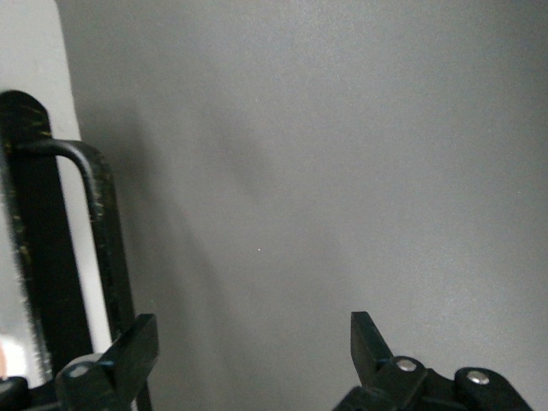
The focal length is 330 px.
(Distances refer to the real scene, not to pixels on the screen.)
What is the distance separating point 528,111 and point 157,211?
32.0 centimetres

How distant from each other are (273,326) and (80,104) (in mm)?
266

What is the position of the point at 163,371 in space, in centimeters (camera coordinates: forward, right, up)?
(32.8, -11.2, -16.1)

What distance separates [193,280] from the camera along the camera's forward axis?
1.015ft

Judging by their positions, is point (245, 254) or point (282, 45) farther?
point (245, 254)

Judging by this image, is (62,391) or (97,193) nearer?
(62,391)

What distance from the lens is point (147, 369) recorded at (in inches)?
5.49

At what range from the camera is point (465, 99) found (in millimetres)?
263

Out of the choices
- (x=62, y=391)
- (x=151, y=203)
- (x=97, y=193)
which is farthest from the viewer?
(x=151, y=203)

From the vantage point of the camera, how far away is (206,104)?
282 millimetres

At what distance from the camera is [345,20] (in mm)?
262

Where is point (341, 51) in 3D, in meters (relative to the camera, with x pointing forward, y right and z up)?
(0.266, 0.052, 0.127)

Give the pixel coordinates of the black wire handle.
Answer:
(99,231)

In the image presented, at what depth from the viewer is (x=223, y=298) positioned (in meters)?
0.31

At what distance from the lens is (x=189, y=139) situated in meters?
0.29

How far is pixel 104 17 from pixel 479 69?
31.0 cm

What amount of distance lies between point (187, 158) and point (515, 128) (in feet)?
0.89

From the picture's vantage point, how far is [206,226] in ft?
0.98
